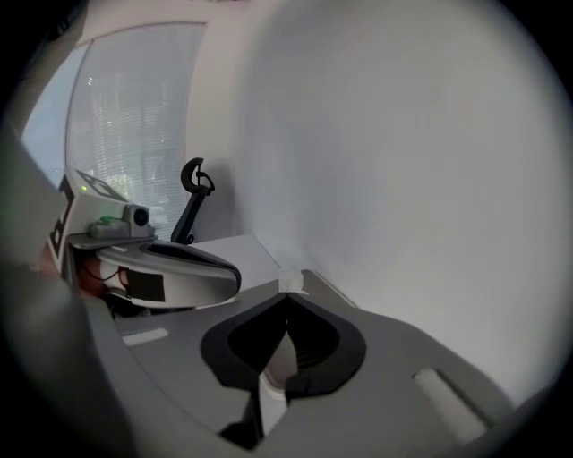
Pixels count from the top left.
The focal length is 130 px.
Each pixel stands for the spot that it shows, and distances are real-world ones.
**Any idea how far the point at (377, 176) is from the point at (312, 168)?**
Approximately 3.9in

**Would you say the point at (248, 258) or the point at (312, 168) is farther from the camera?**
The point at (248, 258)

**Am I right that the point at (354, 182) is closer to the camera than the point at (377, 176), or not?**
No

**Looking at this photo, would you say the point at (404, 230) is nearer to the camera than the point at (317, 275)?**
Yes

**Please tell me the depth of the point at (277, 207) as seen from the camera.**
Approximately 12.0in

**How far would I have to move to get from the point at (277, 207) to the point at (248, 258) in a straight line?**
Approximately 6.1in

